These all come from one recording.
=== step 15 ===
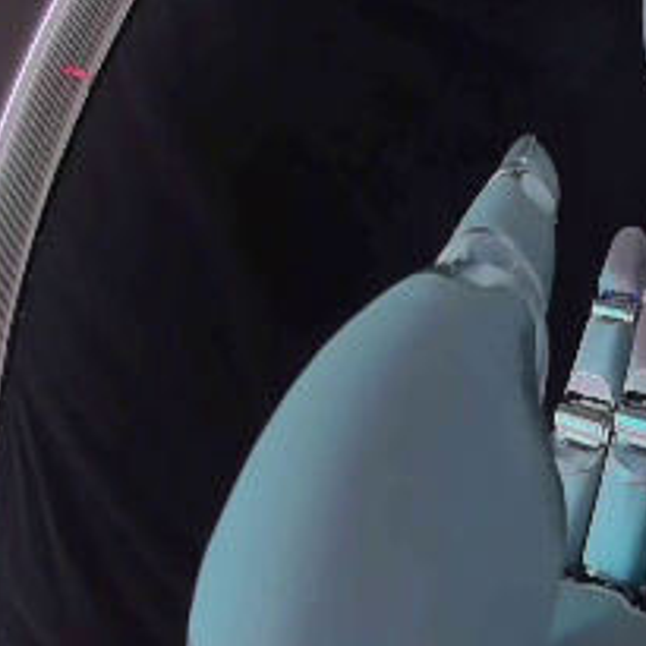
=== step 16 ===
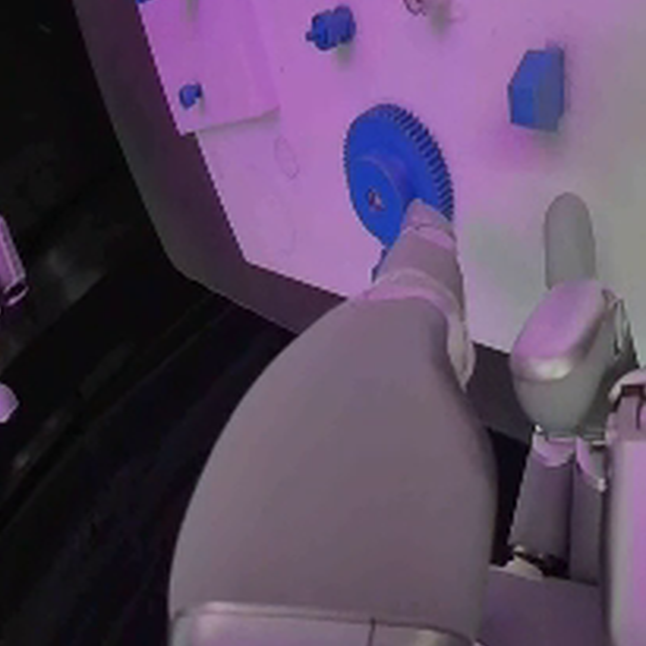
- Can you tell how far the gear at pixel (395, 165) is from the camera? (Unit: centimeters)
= 17.6
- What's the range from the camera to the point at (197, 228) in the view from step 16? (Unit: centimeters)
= 49.7
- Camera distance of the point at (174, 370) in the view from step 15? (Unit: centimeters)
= 81.1
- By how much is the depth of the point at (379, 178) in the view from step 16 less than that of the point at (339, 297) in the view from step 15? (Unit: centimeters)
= 47.4
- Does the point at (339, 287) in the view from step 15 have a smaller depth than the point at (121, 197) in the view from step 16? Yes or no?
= Yes.
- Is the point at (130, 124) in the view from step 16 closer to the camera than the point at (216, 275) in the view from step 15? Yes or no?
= Yes.
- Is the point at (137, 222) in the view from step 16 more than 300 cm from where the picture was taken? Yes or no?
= No.
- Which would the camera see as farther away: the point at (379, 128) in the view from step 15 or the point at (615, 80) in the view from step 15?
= point at (379, 128) in the view from step 15
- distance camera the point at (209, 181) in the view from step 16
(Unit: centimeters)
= 39.9
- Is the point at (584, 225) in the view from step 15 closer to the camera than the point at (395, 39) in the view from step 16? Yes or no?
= No.
